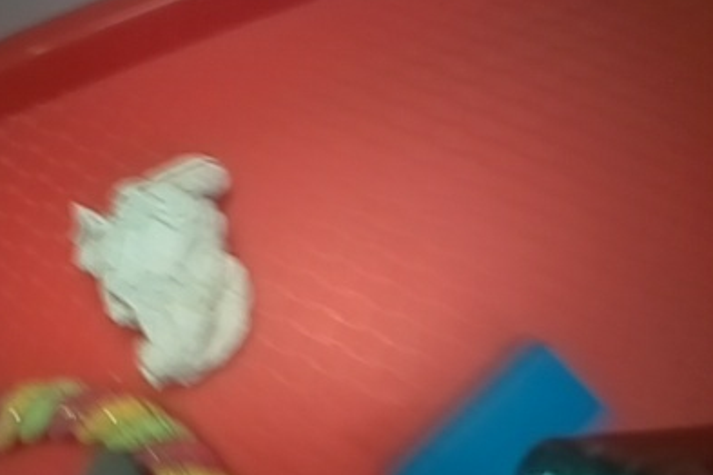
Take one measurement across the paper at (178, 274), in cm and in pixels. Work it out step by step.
True size ≈ 6.3 cm
Edges: (133, 180), (221, 363)
Size in pixels = √((221 - 133)² + (363 - 180)²) = 203 px
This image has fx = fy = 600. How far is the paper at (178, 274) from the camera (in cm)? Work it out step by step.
Depth = focal length · true size / size in pixels = 600 · 6.3 / 203 = 18.6 cm
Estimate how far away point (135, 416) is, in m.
0.18
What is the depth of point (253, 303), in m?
0.19
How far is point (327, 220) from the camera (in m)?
0.19
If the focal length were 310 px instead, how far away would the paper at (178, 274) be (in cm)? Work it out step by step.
Depth = focal length · true size / size in pixels = 310 · 6.3 / 203 = 9.6 cm
